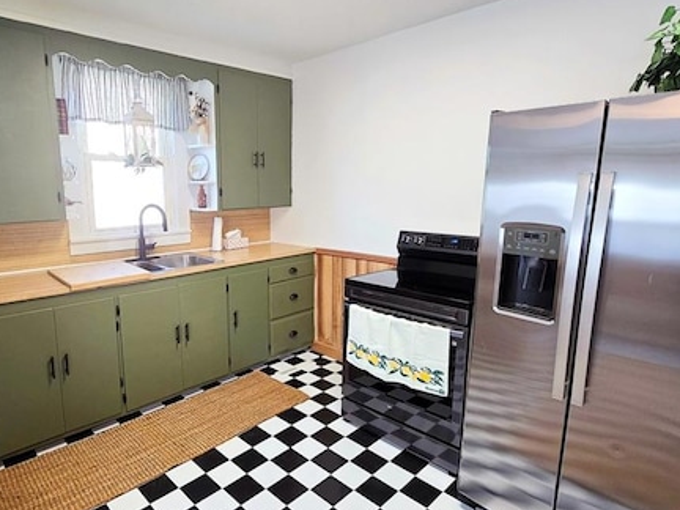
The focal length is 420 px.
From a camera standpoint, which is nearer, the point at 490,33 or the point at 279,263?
the point at 490,33

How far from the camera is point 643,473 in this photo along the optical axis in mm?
1549

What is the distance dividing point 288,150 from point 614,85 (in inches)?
88.9

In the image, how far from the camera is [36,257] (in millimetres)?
2440

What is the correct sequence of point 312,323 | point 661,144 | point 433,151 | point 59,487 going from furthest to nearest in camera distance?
point 312,323, point 433,151, point 59,487, point 661,144

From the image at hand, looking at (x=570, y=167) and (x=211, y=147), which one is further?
(x=211, y=147)

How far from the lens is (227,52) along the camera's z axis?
9.94ft

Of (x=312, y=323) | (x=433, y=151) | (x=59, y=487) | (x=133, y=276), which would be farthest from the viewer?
(x=312, y=323)

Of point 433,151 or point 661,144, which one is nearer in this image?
point 661,144

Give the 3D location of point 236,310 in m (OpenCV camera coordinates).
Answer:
(-0.77, 0.41, 2.96)

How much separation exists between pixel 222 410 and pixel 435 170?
2.06 metres

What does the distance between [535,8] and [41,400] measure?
3349 millimetres

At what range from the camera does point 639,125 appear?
144 centimetres

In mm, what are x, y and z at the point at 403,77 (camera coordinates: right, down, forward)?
(411, -1203, 2874)

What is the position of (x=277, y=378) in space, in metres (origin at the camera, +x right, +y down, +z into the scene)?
(-0.48, 0.91, 3.05)

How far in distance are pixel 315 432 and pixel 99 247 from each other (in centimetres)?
189

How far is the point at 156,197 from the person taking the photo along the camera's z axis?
9.91ft

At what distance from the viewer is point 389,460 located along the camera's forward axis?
2250mm

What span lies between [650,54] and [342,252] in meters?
2.10

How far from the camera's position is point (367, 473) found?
7.02 feet

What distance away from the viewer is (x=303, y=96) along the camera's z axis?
3.46m

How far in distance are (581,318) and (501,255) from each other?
0.35 meters

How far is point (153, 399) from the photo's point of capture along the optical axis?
252 centimetres
